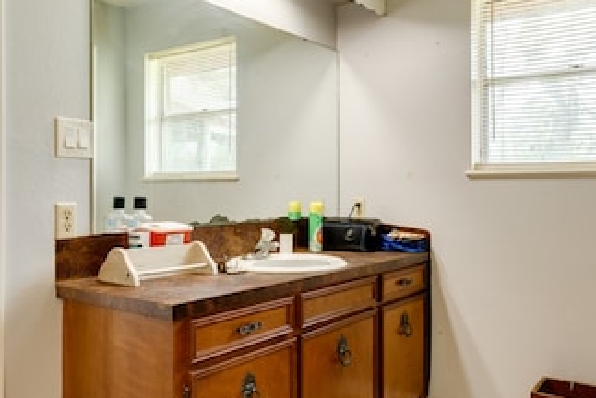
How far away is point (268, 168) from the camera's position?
9.18 feet

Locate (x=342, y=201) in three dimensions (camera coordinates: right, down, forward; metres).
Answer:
(0.26, 0.01, 3.01)

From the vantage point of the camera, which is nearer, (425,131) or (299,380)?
(299,380)

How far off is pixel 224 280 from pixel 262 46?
132cm

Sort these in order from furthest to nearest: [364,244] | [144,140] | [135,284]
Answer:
[364,244] > [144,140] > [135,284]

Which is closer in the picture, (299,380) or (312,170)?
(299,380)

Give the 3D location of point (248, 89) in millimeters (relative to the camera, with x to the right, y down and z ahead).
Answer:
(-228, -541, 2729)

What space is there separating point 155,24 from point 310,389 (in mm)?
1534

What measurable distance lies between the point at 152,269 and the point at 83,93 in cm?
65

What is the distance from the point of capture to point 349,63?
2.98 metres

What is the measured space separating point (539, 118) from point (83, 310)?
201 cm

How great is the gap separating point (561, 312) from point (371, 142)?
1.28 m

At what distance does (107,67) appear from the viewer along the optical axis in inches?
82.3

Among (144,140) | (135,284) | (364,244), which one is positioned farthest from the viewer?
(364,244)

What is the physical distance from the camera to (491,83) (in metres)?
2.53

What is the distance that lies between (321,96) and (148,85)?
1019 millimetres

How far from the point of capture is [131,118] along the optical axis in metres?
2.19

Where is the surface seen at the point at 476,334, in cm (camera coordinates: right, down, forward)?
(88, 66, 254)

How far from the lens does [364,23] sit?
9.57ft

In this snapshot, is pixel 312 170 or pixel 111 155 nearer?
pixel 111 155

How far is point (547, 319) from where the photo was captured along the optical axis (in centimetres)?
232

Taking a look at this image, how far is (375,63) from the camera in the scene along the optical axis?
287 cm

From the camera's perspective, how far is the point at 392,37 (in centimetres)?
281
